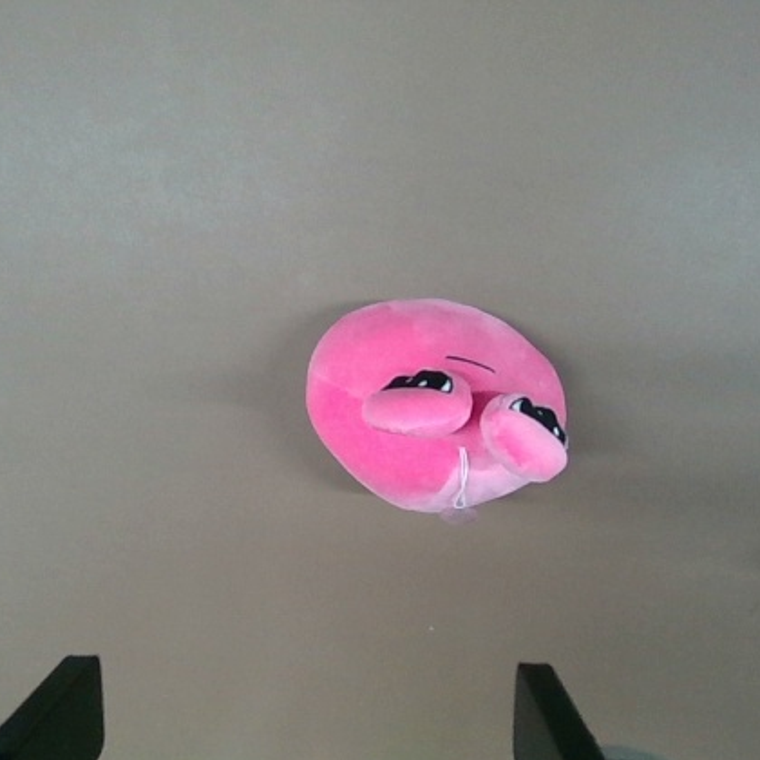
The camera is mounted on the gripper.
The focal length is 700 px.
The left/right gap between the gripper fingers and the pink toy at (433,399) measures 5.6 cm right.
On the wrist cam picture, the pink toy at (433,399) is away from where the fingers aim, vertically, by 6.6 cm up.
Projected onto the approach axis, the distance from the fingertips to the pink toy at (433,399) comes to 24.4 cm.
